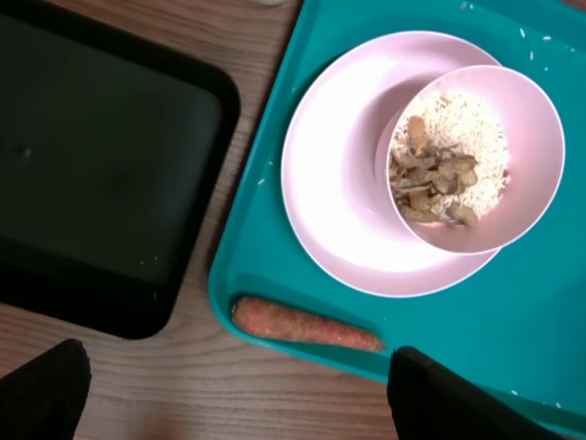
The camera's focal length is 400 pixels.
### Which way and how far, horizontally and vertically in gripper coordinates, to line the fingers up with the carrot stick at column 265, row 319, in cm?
1.8 centimetres right, 11.7 centimetres down

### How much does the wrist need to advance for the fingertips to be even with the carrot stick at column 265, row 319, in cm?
15.6 centimetres

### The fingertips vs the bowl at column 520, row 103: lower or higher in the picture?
lower

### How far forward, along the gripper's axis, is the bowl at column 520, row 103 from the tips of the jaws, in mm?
200 millimetres

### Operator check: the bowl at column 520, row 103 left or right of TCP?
right

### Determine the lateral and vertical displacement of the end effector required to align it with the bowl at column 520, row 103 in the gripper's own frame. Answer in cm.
18.7 centimetres right, 2.8 centimetres up

